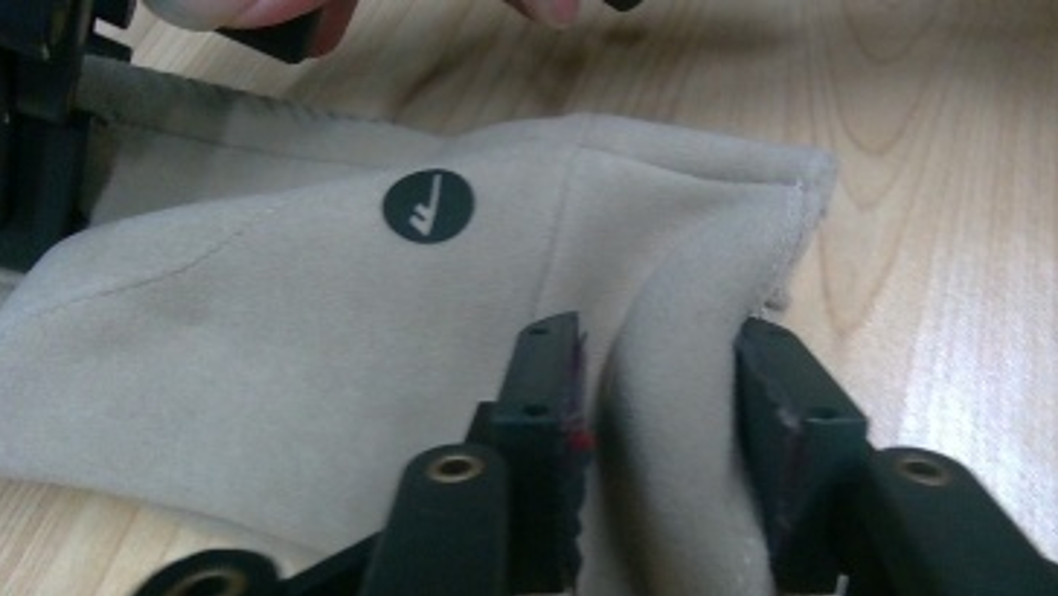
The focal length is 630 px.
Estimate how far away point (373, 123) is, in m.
0.162
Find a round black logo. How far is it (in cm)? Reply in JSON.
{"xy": [428, 202], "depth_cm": 13.3}
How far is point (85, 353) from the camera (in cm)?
11.6
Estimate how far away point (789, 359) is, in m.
0.087
